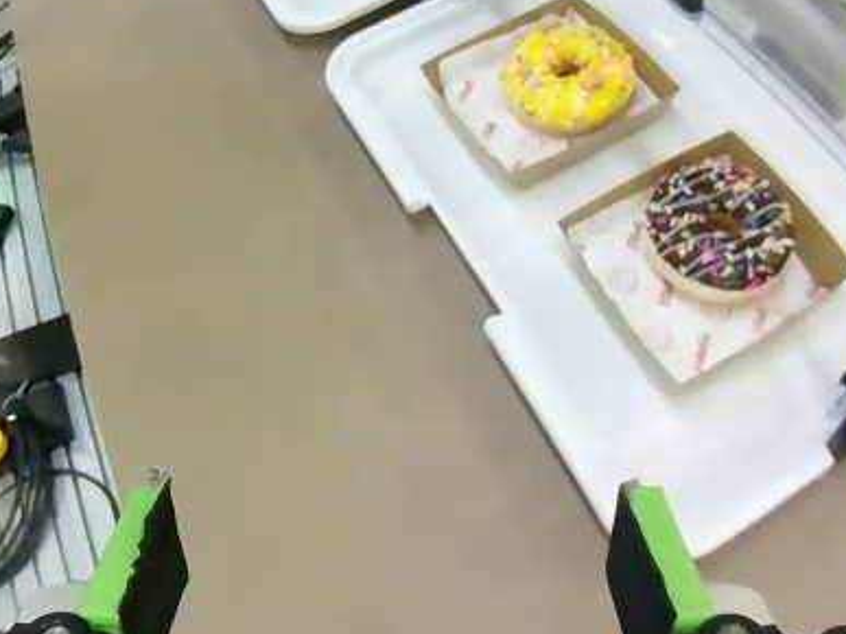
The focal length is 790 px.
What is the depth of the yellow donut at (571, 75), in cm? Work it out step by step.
Physical size ≈ 9.4 cm
Edge pixels: (503, 79), (635, 79)
Size in pixels = 635 - 503 = 132 px
Depth = focal length × physical size / size in pixels = 790 × 9.4 / 132 = 56.3 cm
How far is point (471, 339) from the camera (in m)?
0.49
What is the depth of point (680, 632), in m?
0.09
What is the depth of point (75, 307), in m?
0.57
